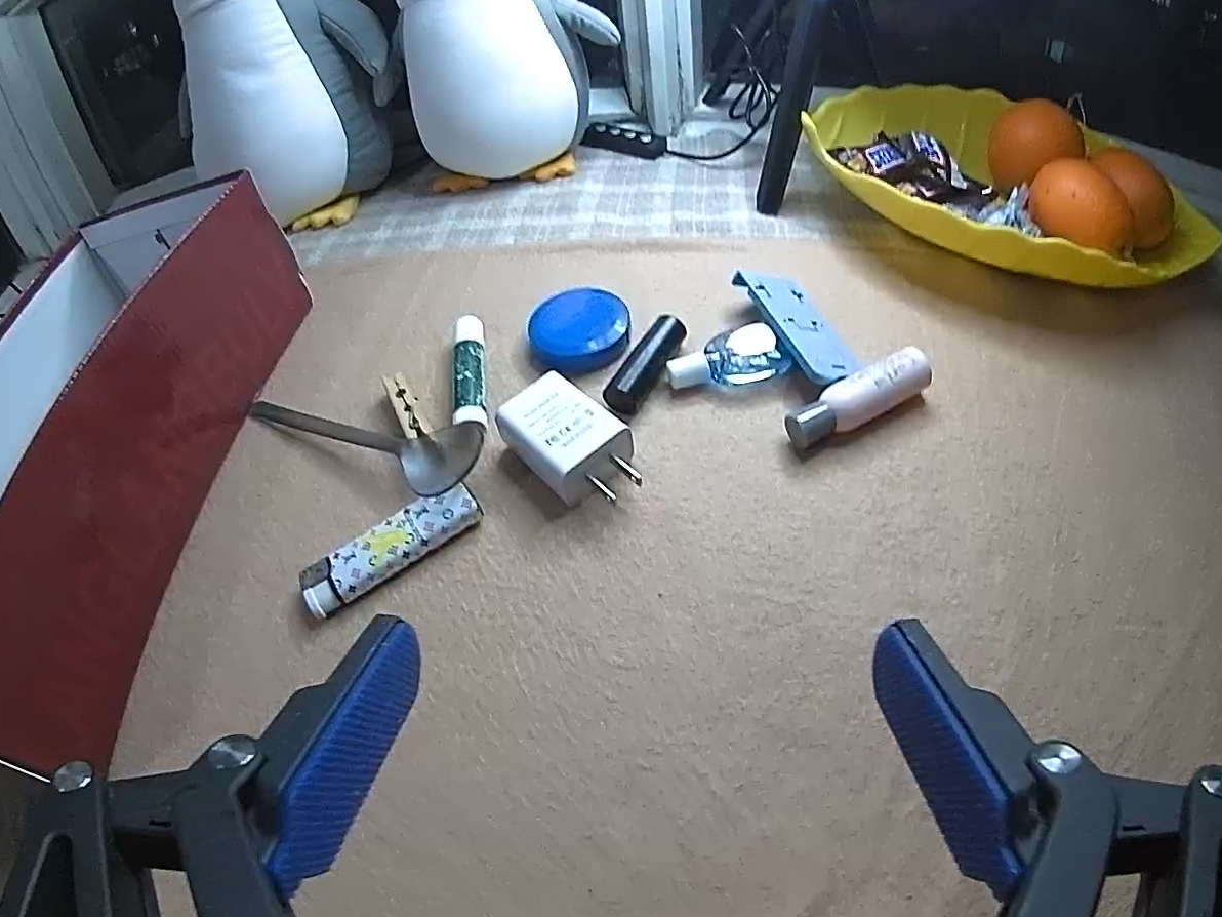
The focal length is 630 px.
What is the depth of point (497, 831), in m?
0.176
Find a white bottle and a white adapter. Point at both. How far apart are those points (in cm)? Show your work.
White bottle: pixel (871, 392), depth ≈ 25.2 cm
White adapter: pixel (552, 425), depth ≈ 24.7 cm
Difference in the image plane ≈ 13.2 cm
Depth difference = 25.2 - 24.7 = 0.5 cm
Straight-line distance = √(difference in the image plane² + depth difference²) = √(13.2² + 0.5²) = 13.2 cm
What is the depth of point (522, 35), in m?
0.334
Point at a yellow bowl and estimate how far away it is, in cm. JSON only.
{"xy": [950, 114], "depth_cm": 38.2}
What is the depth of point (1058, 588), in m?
0.208
